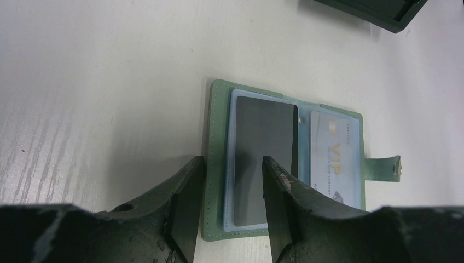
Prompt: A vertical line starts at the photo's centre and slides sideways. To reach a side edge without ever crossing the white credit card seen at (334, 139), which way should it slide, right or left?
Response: left

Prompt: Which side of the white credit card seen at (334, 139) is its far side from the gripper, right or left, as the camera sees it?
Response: right

